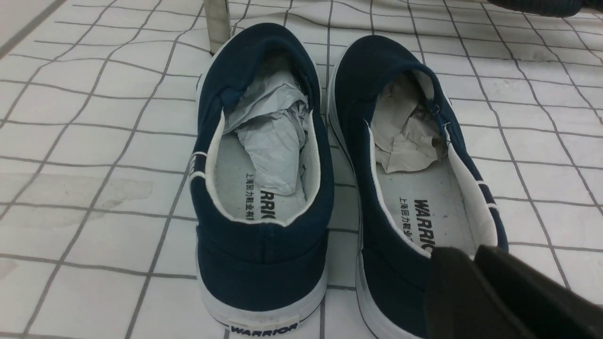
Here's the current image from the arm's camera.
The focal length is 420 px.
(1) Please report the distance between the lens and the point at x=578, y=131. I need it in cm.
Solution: 35.8 cm
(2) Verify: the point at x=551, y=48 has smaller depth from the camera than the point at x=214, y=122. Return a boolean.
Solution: false
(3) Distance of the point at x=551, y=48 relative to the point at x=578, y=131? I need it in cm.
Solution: 15.2 cm
